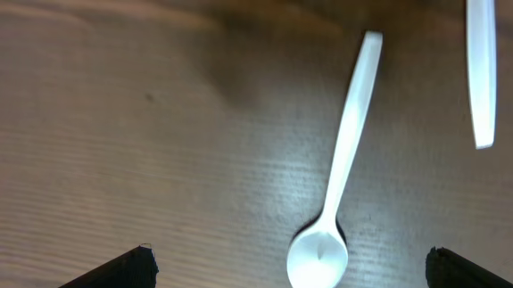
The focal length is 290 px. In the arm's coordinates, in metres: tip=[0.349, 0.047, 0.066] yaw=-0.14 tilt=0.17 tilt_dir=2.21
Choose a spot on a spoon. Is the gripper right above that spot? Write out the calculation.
Spoon: at (318, 254)
Going straight down, the gripper lands at: (302, 175)
Error right in the image: about 0.011 m
Error up in the image: about -0.050 m
Image right, in the arm's axes = (cos(yaw), sin(yaw)) = (cos(-0.14), sin(-0.14)) = (0.990, -0.140)
Image up, in the arm's axes = (-sin(yaw), cos(yaw)) = (0.140, 0.990)
Move = error right * image right + error up * image up = 0.011 * (0.990, -0.140) + (-0.050) * (0.140, 0.990) = (0.004, -0.051) m
Target = tip + move = (0.349, 0.047) + (0.004, -0.051) = (0.353, -0.004) m
Length of the move = sqrt(0.004^2 + (-0.051)^2) = 0.051 m
Lined up (within 0.02 m)? 0.051 >= 0.02, so no
